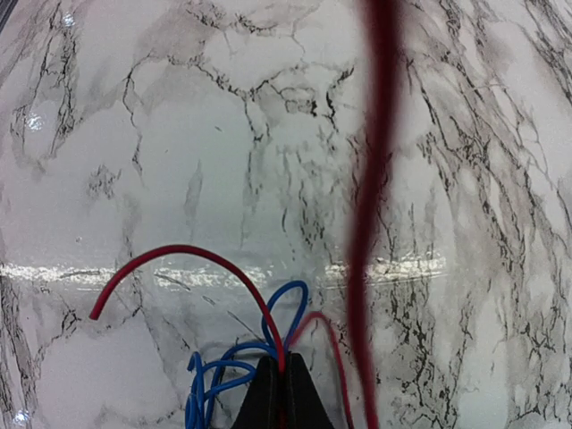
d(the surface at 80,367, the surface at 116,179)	8.1 cm
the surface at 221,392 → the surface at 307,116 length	10.5 cm
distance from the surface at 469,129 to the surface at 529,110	4.3 cm
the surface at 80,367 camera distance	9.9 cm
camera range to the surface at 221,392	9.5 cm
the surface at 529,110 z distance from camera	10.7 cm
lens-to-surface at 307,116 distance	11.2 cm
